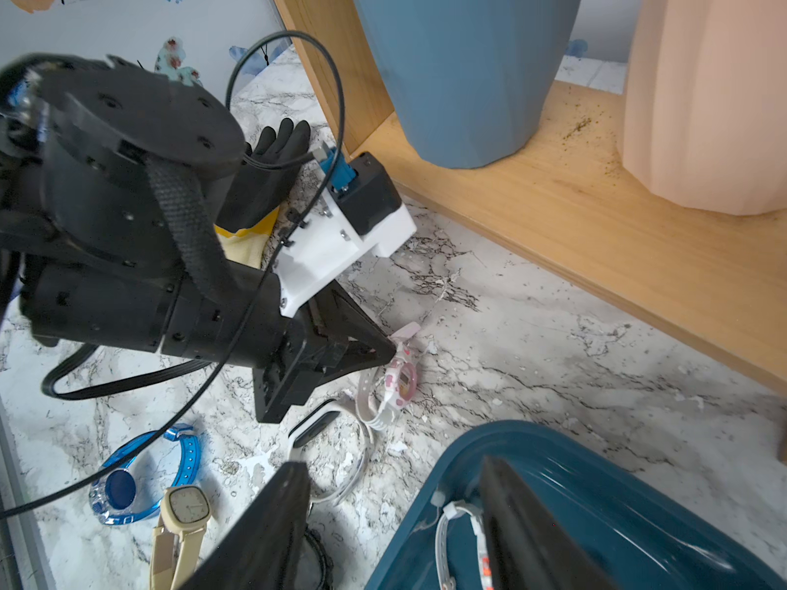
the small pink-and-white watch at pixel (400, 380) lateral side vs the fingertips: right
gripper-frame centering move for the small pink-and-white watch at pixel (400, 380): 12mm to the right, 76mm down
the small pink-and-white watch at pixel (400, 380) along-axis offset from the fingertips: 129mm
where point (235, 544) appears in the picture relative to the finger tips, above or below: below
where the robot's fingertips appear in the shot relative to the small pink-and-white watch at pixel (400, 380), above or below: below
